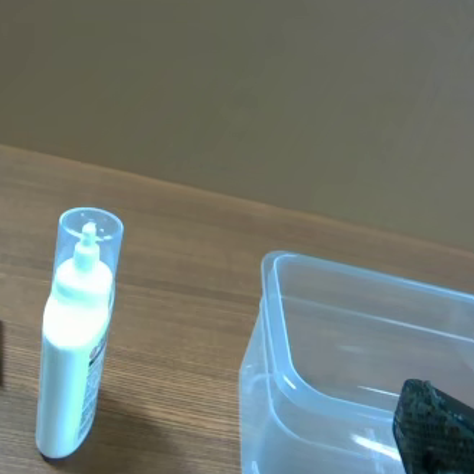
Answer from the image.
| left/right shift for the bottle | 1.7 inches left |
| the container at pixel (x=360, y=330) separation from fingertips | 10.6 inches |
| tool tip to the bottle along axis | 4.2 inches |
